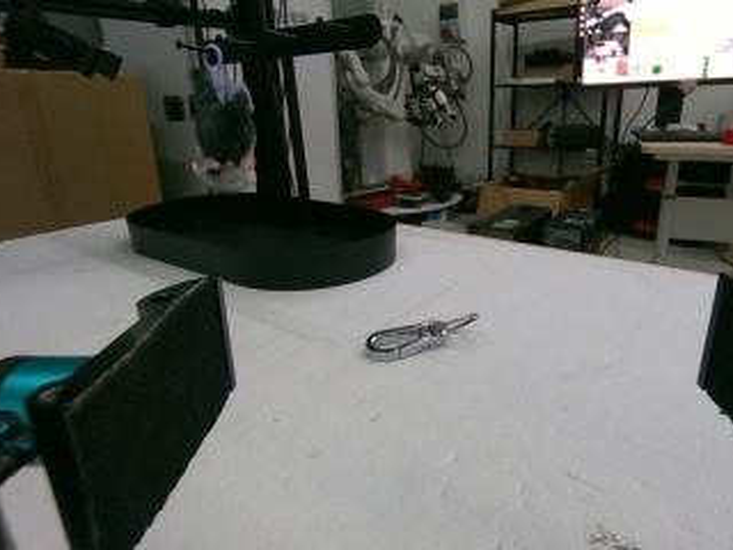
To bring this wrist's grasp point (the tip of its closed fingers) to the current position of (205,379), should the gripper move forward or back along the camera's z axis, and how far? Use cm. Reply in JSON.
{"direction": "back", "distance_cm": 2.6}

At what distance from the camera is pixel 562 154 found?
299.8cm

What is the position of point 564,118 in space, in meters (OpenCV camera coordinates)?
(1.258, -0.996, 3.046)

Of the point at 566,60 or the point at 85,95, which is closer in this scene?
the point at 85,95

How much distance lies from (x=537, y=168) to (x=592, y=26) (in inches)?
66.90

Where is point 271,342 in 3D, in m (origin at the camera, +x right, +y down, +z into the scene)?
(-0.056, 0.040, 0.301)

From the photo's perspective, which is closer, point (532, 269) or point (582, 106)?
point (532, 269)

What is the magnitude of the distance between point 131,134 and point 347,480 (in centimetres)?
211.0

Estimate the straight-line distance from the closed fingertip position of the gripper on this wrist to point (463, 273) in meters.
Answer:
0.29

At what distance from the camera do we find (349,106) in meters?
3.06

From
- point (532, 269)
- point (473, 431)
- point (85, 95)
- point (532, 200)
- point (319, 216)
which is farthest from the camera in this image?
point (532, 200)

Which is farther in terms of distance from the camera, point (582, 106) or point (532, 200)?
point (582, 106)

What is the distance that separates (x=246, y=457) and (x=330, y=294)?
0.574ft

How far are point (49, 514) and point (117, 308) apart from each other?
197mm

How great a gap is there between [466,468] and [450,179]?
326.1cm

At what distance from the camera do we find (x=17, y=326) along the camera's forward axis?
1.135 feet

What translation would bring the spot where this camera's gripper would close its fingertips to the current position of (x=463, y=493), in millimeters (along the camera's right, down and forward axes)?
(16, 71, 66)

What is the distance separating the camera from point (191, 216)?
0.59m

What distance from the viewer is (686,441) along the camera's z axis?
0.629ft

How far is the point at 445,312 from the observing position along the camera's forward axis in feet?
1.07

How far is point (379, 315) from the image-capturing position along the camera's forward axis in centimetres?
32.9

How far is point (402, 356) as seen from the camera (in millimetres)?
273

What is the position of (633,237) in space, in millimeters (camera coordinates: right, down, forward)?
(1463, -208, 2597)

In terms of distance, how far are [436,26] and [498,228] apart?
7.278 feet

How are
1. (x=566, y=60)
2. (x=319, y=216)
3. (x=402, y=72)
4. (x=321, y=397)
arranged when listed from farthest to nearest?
1. (x=402, y=72)
2. (x=566, y=60)
3. (x=319, y=216)
4. (x=321, y=397)

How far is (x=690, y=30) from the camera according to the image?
137.3cm

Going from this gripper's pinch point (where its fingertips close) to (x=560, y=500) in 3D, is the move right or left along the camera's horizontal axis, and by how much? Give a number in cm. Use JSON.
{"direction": "right", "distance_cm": 4.9}
